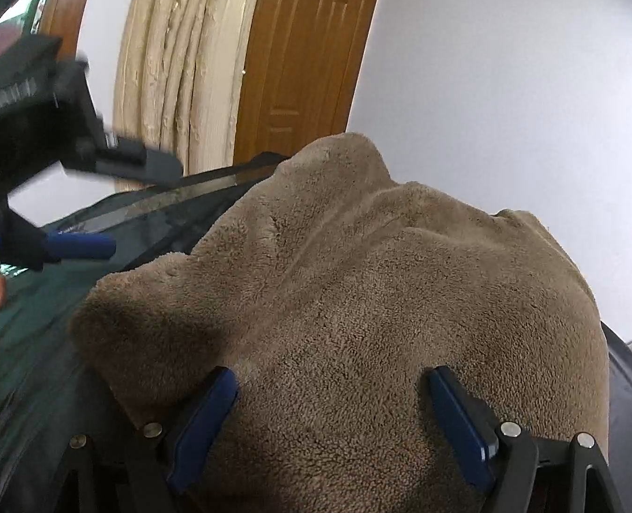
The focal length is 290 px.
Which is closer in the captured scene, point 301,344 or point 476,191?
point 301,344

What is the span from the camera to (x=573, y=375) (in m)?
0.08

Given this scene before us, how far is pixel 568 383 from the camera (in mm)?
81

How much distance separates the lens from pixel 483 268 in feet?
0.45

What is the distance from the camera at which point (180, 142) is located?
30.22 inches

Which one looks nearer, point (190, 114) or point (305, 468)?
point (305, 468)

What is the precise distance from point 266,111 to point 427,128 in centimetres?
79.1

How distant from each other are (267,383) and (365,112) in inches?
65.44

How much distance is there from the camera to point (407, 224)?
17.1 centimetres

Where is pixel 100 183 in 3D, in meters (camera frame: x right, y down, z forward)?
(-0.741, -0.275, 0.773)

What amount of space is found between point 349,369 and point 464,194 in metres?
1.45

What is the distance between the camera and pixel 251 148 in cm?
119.9

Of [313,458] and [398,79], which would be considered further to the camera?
[398,79]

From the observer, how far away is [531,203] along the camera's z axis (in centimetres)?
108.5

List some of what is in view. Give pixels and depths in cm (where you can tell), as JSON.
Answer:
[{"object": "dark green shiny sheet", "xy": [21, 338]}, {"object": "cream curtain", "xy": [181, 66], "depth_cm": 62.8}, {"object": "brown fleece garment", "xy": [349, 300], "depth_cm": 12.7}, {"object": "brown wooden door", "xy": [298, 66], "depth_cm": 111.5}, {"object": "white wall", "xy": [513, 104], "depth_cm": 98.0}]

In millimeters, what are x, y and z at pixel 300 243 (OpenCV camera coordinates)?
(-7, -6, 141)

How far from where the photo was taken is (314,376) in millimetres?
103

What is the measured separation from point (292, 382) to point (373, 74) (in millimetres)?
1690
